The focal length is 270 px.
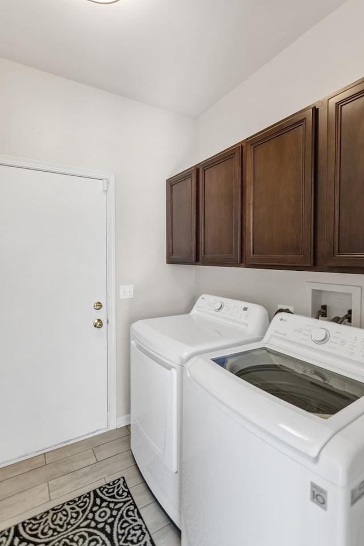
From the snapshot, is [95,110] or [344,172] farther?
[95,110]

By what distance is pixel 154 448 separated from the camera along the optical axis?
5.02ft

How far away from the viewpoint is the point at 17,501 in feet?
5.20

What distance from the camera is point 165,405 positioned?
142 cm

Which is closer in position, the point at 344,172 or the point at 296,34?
the point at 344,172

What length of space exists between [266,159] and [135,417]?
1.77 meters

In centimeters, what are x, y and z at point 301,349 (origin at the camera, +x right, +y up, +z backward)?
(57, -37, -130)

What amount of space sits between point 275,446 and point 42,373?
175 centimetres

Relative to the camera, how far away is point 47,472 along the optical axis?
1.80 metres

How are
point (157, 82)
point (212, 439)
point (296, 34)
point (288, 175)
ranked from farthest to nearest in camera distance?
point (157, 82), point (296, 34), point (288, 175), point (212, 439)

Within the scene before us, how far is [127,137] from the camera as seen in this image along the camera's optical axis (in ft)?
7.32

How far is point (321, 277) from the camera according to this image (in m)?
1.57

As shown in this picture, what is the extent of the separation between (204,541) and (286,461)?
69 cm

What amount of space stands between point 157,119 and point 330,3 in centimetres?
138

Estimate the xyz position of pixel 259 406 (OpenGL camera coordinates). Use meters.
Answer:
(0.25, -0.43, -0.88)

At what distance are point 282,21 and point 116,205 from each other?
155 centimetres

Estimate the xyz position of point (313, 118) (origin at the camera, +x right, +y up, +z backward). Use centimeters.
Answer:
(58, 68, -119)

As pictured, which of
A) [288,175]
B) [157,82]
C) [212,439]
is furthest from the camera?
[157,82]

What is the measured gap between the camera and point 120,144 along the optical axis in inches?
86.6

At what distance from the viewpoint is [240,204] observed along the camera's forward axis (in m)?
1.59

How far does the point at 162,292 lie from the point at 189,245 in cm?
59

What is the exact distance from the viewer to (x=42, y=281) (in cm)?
193
